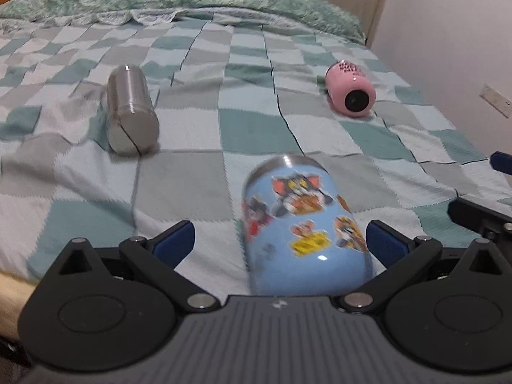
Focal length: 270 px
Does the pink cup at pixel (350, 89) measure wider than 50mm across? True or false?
true
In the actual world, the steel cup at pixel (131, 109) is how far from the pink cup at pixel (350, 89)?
Looks like 340mm.
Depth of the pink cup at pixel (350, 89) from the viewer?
It's roughly 440mm from the lens.
